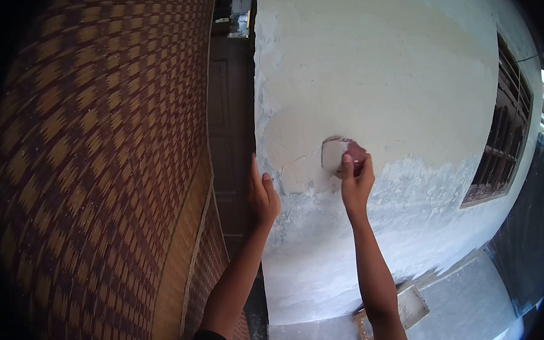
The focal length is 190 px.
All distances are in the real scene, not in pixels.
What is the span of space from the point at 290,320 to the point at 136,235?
1.402 m

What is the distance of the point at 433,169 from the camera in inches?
17.30

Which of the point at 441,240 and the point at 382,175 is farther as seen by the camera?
the point at 441,240

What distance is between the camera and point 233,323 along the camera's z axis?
278 millimetres

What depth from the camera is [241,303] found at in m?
0.316

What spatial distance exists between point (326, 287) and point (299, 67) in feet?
3.006

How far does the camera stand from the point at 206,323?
0.255 metres

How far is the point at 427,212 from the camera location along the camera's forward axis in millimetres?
534

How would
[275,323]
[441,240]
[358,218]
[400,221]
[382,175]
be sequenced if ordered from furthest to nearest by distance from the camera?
[275,323]
[441,240]
[400,221]
[382,175]
[358,218]

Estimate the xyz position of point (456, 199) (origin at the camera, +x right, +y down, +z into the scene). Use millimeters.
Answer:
(803, 120, 518)

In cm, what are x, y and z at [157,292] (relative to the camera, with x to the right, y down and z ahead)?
(-17.3, 17.9, 19.7)

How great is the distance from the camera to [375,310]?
0.266 m

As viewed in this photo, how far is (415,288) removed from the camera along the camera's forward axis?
0.797 metres

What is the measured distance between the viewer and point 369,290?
289 mm

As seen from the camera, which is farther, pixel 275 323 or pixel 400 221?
pixel 275 323

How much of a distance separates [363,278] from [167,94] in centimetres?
47.5

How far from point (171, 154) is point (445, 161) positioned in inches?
29.28

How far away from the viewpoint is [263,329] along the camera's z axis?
110.9 centimetres

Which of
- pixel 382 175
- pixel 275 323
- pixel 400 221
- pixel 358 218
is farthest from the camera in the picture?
pixel 275 323

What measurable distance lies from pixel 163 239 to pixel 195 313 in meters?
0.233

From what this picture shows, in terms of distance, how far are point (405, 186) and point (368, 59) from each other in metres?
0.380

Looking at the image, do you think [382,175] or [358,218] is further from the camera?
[382,175]

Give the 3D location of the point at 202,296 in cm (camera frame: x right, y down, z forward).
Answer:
(-18.2, 32.4, 38.1)
